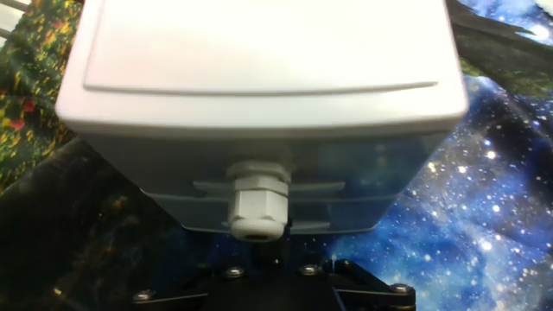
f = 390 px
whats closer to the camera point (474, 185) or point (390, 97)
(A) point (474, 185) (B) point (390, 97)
B
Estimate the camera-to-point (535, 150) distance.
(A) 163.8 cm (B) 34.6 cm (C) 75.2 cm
B
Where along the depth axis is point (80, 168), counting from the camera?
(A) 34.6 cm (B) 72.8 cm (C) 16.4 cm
A
